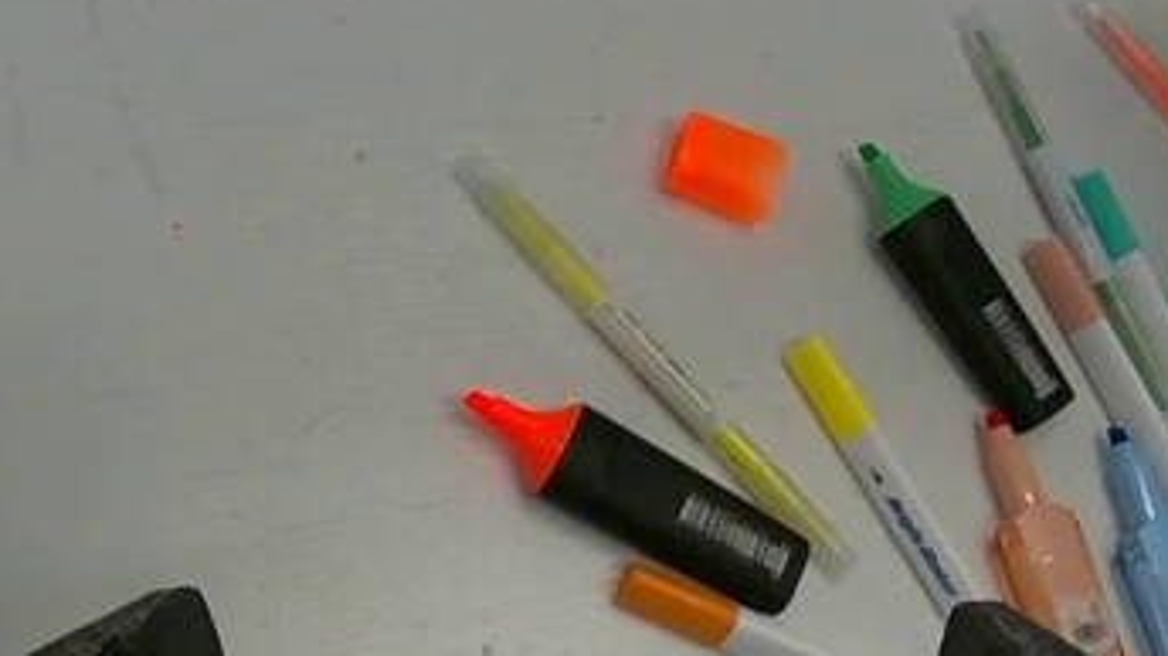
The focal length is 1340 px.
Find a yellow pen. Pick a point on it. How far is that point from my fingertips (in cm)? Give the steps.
Where the fingertips would meet: pixel (572, 628), depth ≈ 14.9 cm
Yellow pen: pixel (497, 195), depth ≈ 36.9 cm
Ahead = object depth − fingertip depth = 36.9 − 14.9 = 22.0 cm
Right of the fingertips ≈ -2.9 cm
Down from the fingertips ≈ -9.5 cm
Straight-line distance = √(ahead² + right² + down²) = √(22.0² + (-2.9)² + (-9.5)²) = 24.1 cm
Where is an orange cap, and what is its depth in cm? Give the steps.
Location: (724, 168)
Opposite edges: (675, 149), (780, 189)
Span in the image = √((780 − 675)² + (189 − 149)²) = 112 px
Real span ≈ 3.3 cm
Depth = focal length × real span ÷ span in the image = 1340 × 3.3 ÷ 112 = 39.5 cm
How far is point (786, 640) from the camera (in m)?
0.354
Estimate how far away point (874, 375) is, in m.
0.394
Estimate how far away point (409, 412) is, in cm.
34.7
